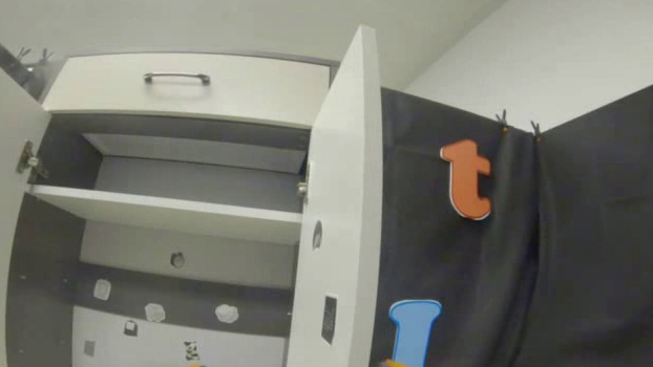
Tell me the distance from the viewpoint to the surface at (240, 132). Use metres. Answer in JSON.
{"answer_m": 0.546}
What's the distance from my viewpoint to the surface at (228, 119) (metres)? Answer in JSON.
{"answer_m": 0.506}
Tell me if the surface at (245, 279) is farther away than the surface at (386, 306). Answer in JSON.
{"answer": false}
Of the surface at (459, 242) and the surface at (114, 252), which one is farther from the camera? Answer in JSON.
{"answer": "surface at (459, 242)"}
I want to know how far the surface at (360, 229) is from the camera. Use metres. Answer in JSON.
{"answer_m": 0.227}
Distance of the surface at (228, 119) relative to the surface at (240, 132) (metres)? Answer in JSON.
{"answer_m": 0.046}
